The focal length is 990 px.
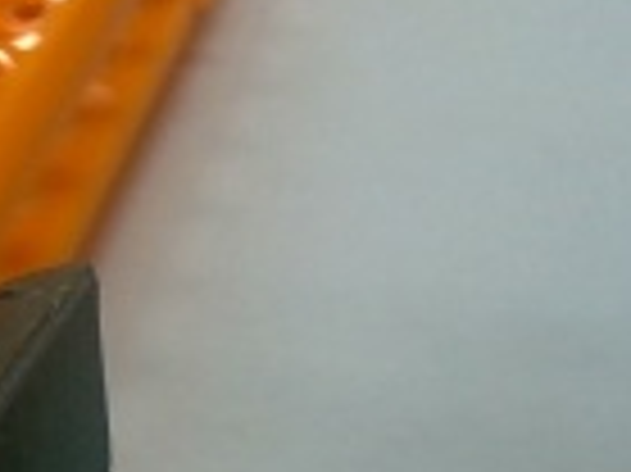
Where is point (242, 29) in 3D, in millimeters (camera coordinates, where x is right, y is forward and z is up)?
(-20, 282, 57)

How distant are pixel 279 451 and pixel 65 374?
0.103 metres

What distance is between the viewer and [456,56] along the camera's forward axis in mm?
265

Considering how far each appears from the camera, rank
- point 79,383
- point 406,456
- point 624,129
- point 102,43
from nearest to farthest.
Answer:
point 79,383
point 406,456
point 102,43
point 624,129

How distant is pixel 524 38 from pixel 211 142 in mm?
88

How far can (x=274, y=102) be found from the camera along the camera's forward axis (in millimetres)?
259

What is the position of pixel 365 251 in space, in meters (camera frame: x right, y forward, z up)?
(0.011, 0.221, -0.004)

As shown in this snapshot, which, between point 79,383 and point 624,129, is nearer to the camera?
point 79,383

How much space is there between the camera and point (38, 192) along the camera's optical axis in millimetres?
204

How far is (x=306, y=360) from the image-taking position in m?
0.202

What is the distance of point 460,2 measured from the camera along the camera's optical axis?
11.07 inches

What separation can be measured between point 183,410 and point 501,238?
8.0 centimetres

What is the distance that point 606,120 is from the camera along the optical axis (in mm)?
243

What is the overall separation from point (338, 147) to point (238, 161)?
0.081ft

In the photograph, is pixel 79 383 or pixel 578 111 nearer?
pixel 79 383

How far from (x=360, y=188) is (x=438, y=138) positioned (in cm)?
2.5

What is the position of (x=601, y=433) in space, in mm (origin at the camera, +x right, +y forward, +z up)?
(54, 183, -37)

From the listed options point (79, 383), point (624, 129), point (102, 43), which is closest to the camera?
point (79, 383)

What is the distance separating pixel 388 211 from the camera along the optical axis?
22.9 centimetres

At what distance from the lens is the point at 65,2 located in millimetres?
208

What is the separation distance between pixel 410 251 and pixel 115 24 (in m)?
0.080

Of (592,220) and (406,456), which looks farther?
(592,220)

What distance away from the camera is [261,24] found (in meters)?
0.283
